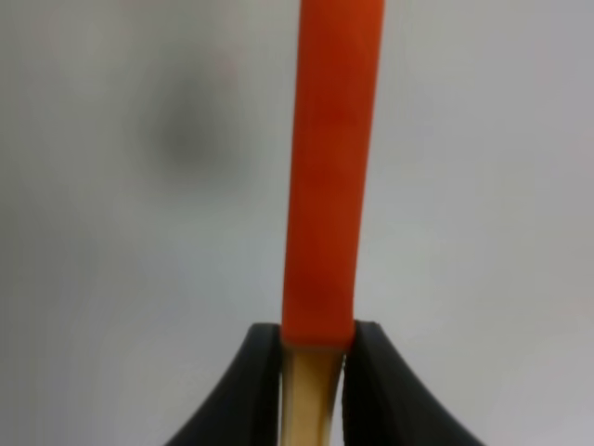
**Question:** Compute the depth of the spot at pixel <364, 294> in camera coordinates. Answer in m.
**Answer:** Estimated at 0.299 metres.

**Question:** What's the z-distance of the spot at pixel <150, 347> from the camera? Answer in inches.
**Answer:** Maybe 11.7 inches.

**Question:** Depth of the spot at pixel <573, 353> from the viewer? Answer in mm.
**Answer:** Maybe 323 millimetres.

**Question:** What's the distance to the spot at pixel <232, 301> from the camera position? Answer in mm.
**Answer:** 294 millimetres from the camera.

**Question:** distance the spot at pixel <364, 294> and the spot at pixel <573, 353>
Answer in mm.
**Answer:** 128 millimetres

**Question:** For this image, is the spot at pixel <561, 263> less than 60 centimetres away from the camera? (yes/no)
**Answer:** yes

